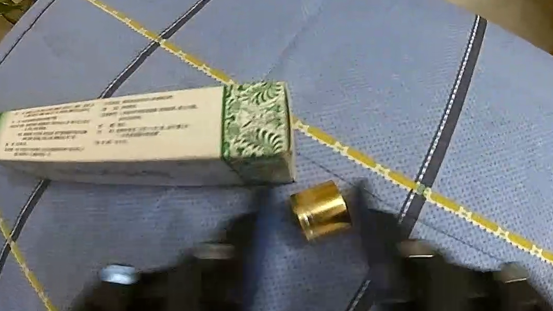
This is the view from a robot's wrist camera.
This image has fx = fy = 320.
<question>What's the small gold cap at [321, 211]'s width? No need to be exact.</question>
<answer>2 centimeters wide.</answer>
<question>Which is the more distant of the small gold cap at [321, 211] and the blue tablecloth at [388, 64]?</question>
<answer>I'd go with the blue tablecloth.</answer>
